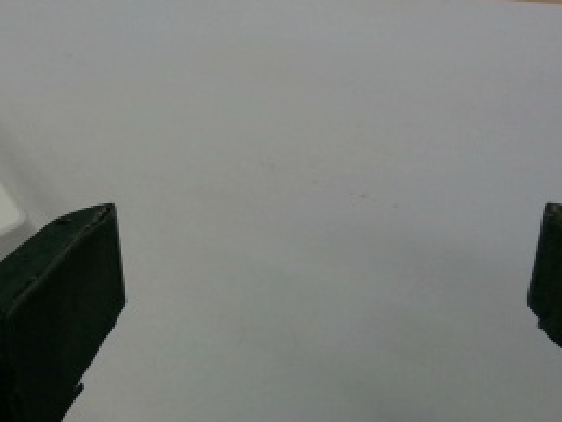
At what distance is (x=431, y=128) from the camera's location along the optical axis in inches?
9.23

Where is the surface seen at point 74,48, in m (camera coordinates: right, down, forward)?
(-0.153, -0.120, 0.343)

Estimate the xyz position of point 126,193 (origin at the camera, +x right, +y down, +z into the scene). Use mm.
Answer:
(-72, -8, 219)

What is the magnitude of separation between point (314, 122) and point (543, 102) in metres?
0.12

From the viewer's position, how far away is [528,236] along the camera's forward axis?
0.18 metres

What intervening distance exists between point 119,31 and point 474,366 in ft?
1.11

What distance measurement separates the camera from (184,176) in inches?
8.83

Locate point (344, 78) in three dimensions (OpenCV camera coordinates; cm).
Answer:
(3.8, -7.9, 27.7)

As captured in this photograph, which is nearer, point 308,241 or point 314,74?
point 308,241

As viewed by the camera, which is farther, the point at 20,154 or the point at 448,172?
the point at 20,154

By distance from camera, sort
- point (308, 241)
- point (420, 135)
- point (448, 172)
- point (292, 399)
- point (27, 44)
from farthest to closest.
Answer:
point (27, 44), point (420, 135), point (448, 172), point (308, 241), point (292, 399)

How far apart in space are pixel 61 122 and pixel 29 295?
0.23 metres

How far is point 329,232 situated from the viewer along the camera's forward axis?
0.625 feet

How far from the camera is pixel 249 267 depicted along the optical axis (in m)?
0.18

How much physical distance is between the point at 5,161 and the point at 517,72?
0.945ft

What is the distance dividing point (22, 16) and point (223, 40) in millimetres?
203

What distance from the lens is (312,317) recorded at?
0.16 metres

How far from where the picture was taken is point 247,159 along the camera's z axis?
0.23m

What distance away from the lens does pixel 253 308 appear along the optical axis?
0.17 m

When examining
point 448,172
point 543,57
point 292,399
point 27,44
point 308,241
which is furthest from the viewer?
point 27,44

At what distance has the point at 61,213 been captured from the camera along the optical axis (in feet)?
0.70

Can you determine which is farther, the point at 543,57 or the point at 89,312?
the point at 543,57
